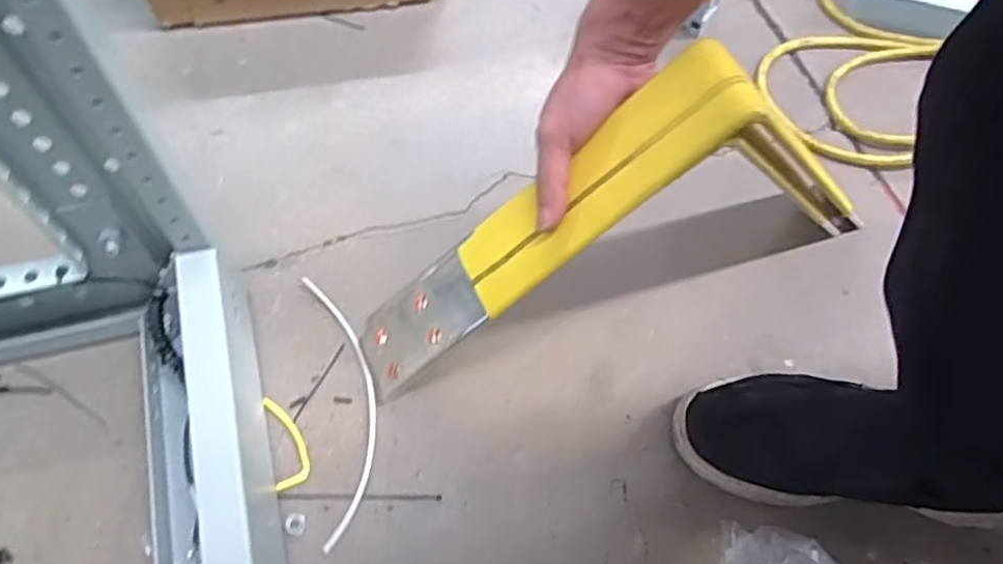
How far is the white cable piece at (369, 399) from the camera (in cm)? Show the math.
Endpoints: (307, 275), (330, 554)
Actual span ≈ 21.6 cm
Apparent span = √((330 − 307)² + (554 − 275)²) = 280 px
Focal length ≈ 670 px
Depth = focal length × actual span / apparent span = 670 × 21.6 / 280 = 51.7 cm
